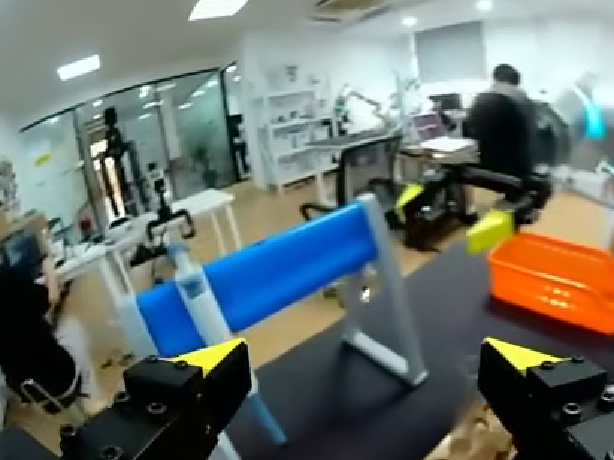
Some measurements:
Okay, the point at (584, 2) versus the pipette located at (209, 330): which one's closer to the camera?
the pipette located at (209, 330)
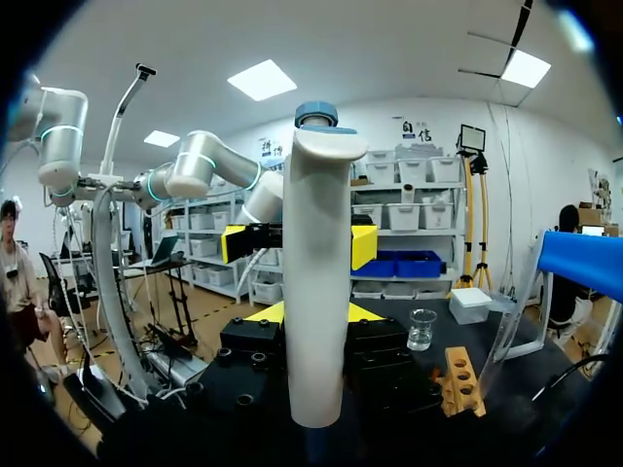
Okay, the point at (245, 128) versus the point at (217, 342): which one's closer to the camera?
the point at (217, 342)
